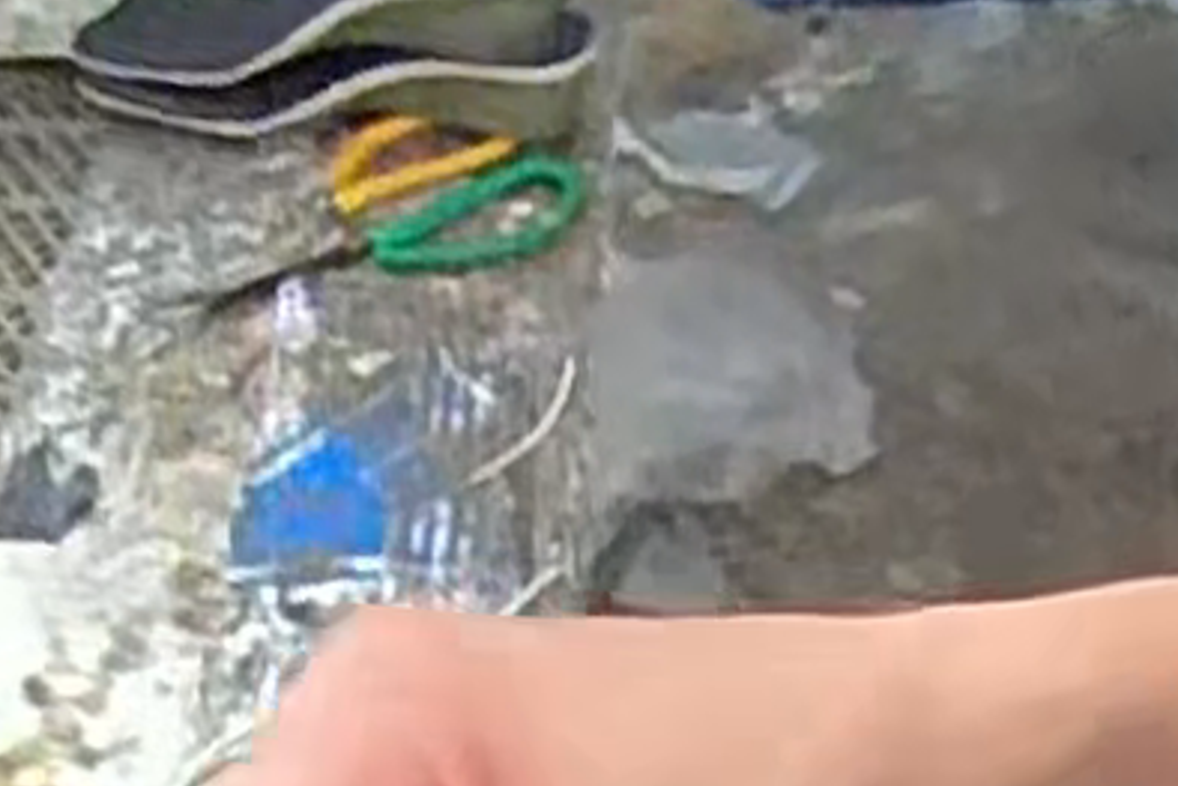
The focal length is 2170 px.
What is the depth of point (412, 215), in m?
0.949
